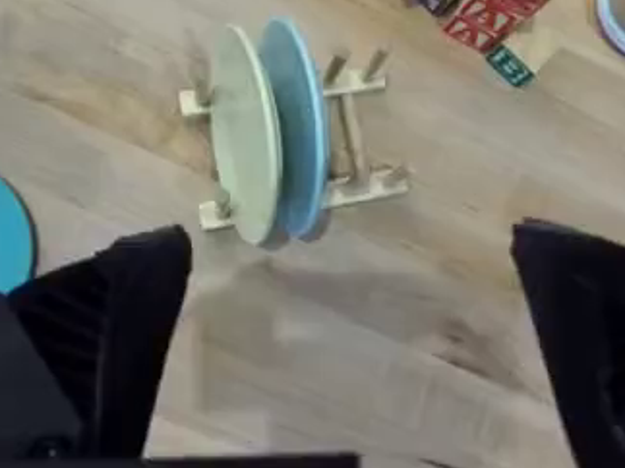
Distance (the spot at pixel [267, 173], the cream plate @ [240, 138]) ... 4.5 cm
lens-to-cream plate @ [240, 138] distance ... 36.2 cm
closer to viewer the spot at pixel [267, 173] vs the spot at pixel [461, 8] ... The spot at pixel [267, 173]
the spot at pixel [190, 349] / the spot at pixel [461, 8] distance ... 26.1 cm
